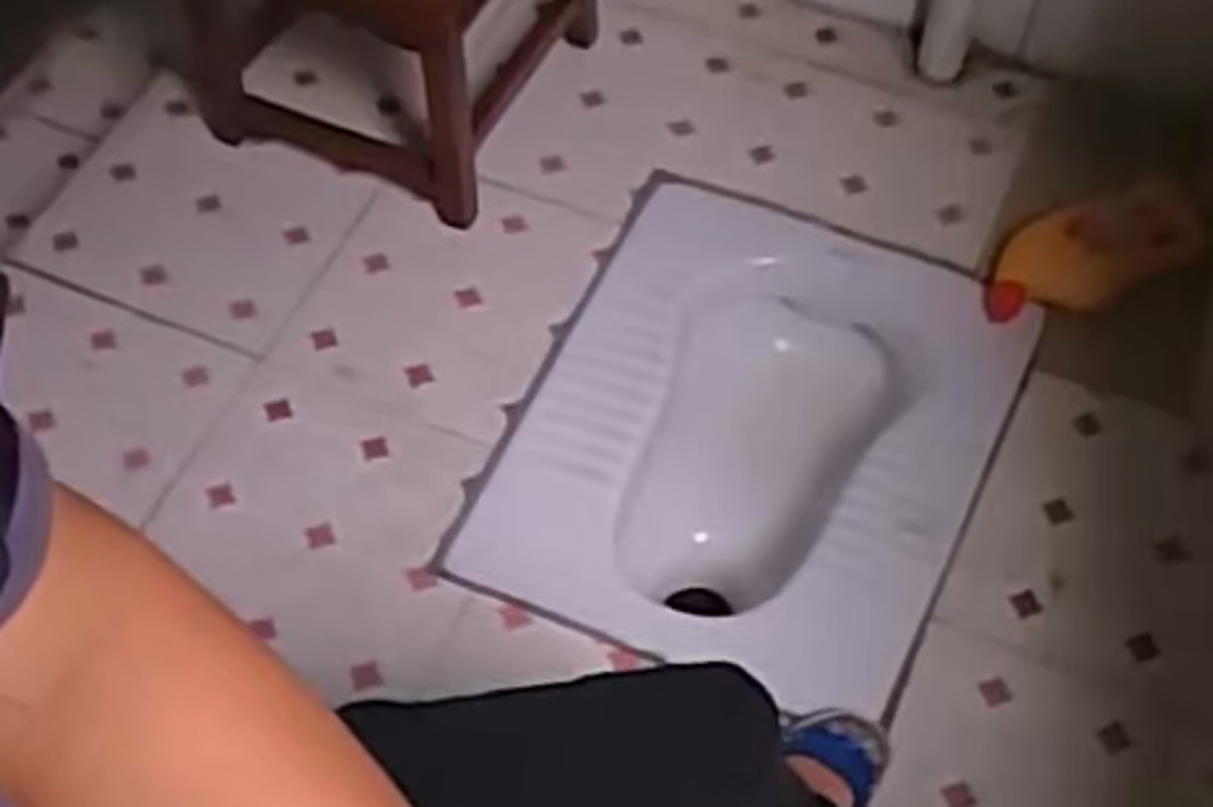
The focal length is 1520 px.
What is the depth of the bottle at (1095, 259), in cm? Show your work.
Edges: (984, 287), (1204, 220)
Actual size ≈ 22.4 cm
Apparent size = √((1204 - 984)² + (287 - 220)²) = 230 px
Depth = focal length · actual size / apparent size = 1520 · 22.4 / 230 = 148.0 cm
